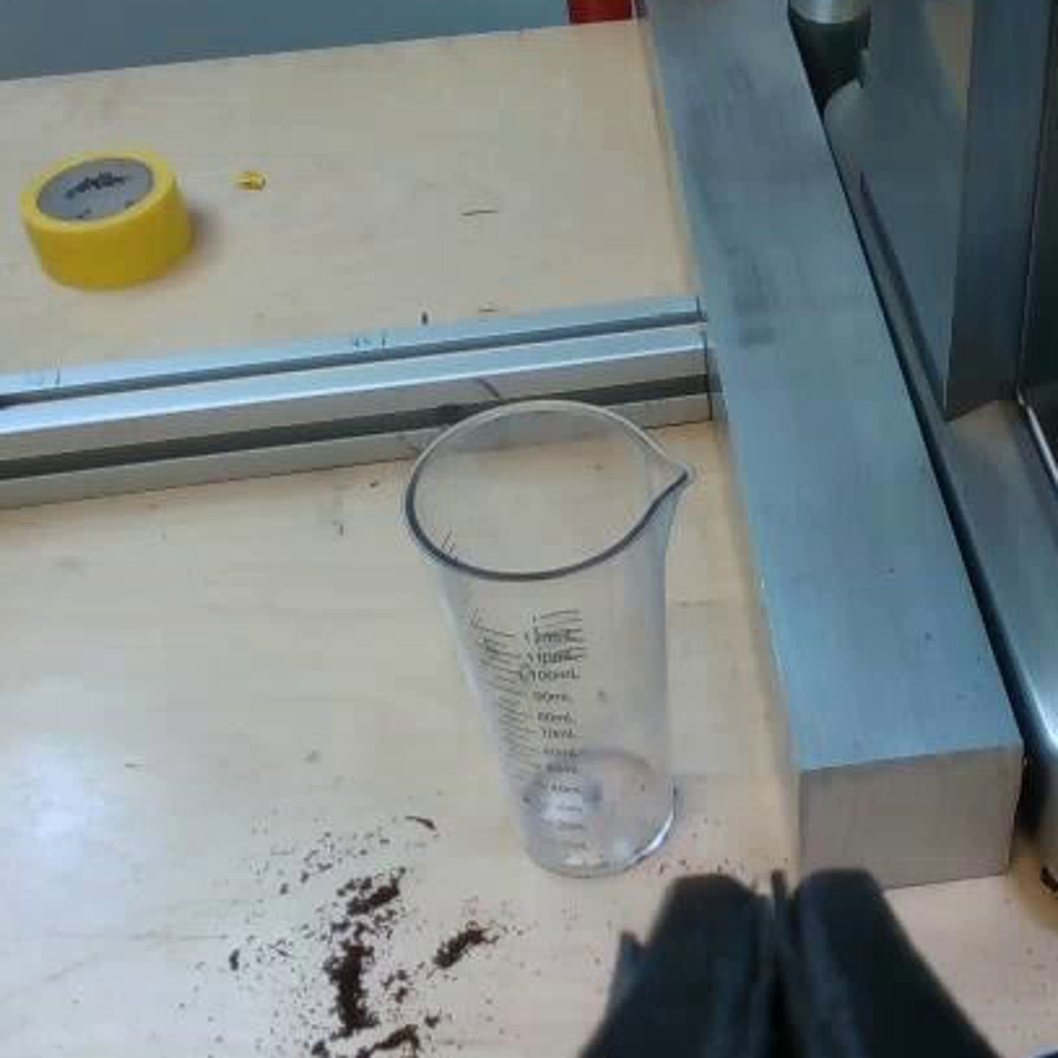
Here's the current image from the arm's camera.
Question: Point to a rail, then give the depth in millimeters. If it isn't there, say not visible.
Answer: column 292, row 404, 483mm

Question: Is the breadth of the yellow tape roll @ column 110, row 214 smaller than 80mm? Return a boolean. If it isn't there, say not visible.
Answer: True

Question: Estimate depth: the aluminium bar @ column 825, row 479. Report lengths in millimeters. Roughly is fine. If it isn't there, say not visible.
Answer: 408mm.

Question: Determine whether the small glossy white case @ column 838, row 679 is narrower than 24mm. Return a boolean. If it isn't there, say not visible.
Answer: not visible

